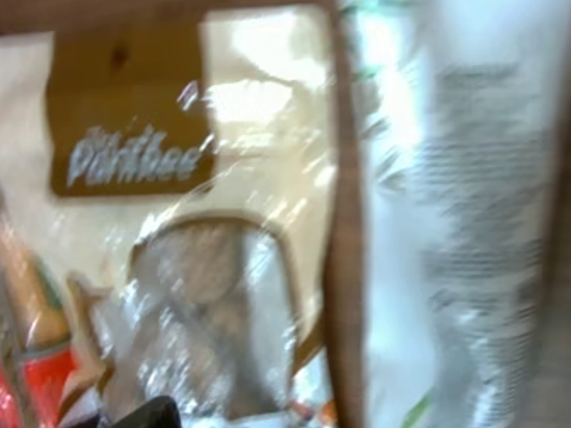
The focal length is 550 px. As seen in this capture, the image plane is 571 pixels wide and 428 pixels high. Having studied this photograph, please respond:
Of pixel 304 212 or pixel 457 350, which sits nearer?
pixel 457 350

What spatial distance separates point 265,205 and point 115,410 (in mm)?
140

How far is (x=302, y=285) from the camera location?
22.0 cm

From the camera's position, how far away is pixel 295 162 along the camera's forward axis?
8.19 inches

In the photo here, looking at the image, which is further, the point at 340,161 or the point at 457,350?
the point at 340,161

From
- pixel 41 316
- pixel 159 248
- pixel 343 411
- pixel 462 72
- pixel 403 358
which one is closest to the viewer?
pixel 462 72

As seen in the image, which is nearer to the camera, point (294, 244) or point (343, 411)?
point (294, 244)

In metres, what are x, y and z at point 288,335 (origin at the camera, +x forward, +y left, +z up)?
(0.228, -0.002, -0.050)

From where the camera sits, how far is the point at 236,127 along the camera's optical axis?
20.8 centimetres

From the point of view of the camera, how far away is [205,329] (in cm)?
23.8

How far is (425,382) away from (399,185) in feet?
0.221

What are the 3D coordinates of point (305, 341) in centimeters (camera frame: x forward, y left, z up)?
(22.6, -0.9, -5.2)

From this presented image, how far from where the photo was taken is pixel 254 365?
238mm

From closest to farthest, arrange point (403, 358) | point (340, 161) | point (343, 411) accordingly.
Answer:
point (403, 358) < point (340, 161) < point (343, 411)

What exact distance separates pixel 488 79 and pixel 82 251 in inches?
7.08

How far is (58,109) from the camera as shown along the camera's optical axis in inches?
9.11

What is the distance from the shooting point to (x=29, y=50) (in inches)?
9.35

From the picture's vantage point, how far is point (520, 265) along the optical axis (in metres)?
0.158

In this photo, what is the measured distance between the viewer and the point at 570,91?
0.162 metres

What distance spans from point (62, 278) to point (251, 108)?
0.130m

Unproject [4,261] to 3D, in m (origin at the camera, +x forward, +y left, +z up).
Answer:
(0.273, 0.126, -0.022)

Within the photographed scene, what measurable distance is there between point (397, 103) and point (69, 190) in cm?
14.2

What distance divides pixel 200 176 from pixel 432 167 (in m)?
0.094
